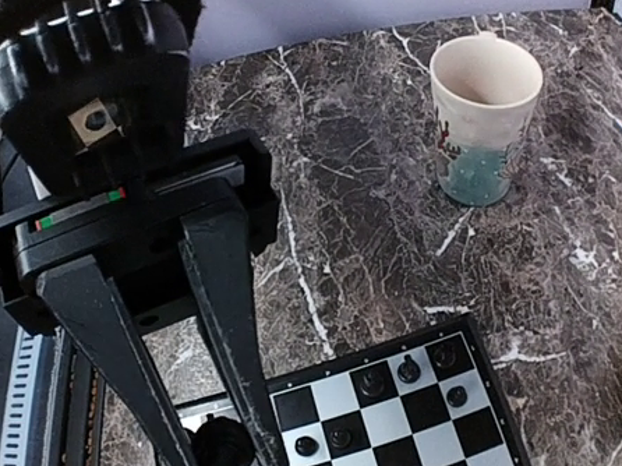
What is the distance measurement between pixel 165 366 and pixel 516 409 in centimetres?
30.4

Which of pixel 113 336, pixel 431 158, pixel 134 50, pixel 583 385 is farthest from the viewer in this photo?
pixel 431 158

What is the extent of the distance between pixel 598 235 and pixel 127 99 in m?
0.448

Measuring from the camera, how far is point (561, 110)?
0.492m

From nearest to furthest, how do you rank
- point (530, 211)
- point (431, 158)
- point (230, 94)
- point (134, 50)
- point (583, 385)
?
1. point (134, 50)
2. point (583, 385)
3. point (530, 211)
4. point (431, 158)
5. point (230, 94)

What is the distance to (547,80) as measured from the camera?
524 mm

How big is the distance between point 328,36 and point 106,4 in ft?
2.244

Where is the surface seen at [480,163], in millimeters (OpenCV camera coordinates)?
(143, -58, 385)

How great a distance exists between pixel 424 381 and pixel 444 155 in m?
0.193

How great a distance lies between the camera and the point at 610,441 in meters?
0.305

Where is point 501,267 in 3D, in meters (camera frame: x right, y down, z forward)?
(0.171, 0.029, 0.406)

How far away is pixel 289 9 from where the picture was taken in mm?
648

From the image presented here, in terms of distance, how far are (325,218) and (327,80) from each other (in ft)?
0.696

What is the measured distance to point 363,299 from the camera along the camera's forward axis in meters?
0.413

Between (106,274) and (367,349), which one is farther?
(367,349)

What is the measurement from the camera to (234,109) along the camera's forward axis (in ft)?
1.908

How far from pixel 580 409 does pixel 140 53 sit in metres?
0.391

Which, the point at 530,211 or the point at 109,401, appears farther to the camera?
the point at 530,211

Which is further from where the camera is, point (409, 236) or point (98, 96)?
point (409, 236)

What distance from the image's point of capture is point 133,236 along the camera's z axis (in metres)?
0.131

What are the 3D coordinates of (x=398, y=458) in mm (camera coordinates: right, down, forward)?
(66, 163, 319)

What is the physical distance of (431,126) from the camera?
1.674 feet

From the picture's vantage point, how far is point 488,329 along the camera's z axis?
378 millimetres
